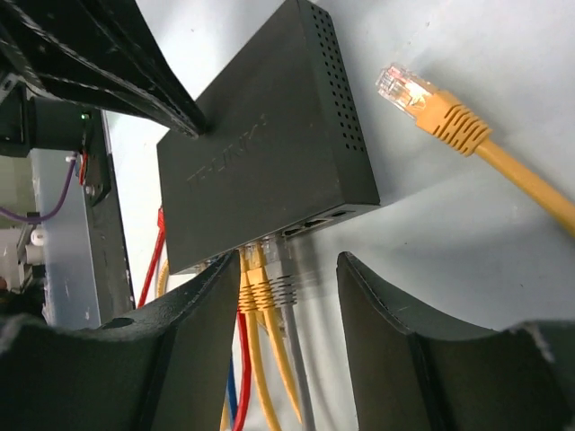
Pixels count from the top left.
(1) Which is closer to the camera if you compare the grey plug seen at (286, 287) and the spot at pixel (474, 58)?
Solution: The spot at pixel (474, 58)
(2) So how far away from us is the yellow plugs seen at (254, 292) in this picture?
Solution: 7 inches
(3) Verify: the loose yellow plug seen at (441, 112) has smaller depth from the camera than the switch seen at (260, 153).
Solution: Yes
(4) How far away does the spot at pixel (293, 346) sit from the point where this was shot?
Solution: 7 inches
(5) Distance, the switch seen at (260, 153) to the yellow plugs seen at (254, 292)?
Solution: 3 inches
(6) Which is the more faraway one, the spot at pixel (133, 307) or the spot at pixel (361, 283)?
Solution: The spot at pixel (133, 307)
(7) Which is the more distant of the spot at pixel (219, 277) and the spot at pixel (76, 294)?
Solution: The spot at pixel (76, 294)
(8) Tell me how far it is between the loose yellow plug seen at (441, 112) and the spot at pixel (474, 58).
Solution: 1 inch
